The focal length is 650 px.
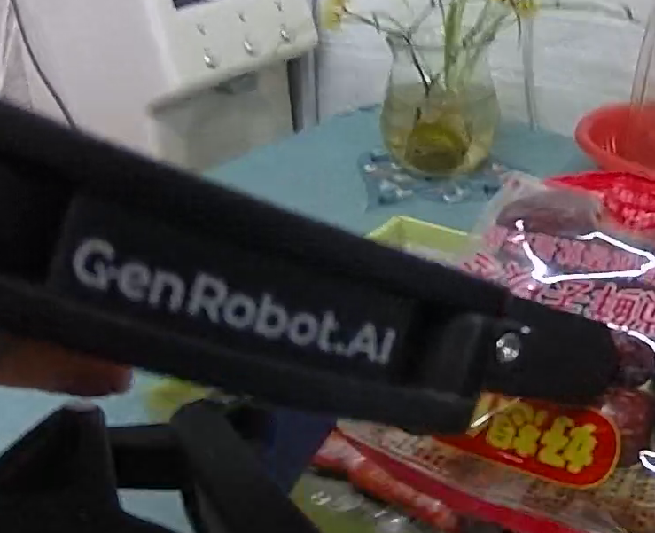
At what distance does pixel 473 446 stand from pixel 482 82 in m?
0.479

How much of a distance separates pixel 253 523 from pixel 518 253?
94mm

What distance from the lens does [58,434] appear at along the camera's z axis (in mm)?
88

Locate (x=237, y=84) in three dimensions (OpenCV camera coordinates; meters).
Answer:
(-0.112, -0.210, 0.761)

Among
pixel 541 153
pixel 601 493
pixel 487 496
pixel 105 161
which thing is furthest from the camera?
pixel 541 153

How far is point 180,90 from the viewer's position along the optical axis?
68.0 cm

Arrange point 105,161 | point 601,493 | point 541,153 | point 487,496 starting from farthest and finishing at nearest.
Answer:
point 541,153, point 487,496, point 601,493, point 105,161

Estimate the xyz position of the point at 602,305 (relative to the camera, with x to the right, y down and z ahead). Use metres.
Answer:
(0.054, 0.008, 0.123)

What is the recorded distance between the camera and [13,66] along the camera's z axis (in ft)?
3.271

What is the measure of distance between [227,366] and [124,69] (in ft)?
2.411

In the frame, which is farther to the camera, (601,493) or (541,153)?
(541,153)

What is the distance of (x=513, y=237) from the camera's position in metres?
0.144

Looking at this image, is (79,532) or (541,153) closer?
(79,532)

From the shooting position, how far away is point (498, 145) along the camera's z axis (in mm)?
632

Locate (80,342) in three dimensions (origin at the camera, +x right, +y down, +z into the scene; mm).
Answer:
(-24, 7, 60)

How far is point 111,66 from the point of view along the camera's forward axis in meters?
0.739

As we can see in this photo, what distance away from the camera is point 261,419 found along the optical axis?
4.47 inches

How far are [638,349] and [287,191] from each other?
0.491 m

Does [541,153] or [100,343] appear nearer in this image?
[100,343]

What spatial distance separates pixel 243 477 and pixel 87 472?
0.024 m

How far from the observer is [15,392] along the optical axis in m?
0.383

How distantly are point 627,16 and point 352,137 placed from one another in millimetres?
306

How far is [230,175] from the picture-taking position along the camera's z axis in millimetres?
632
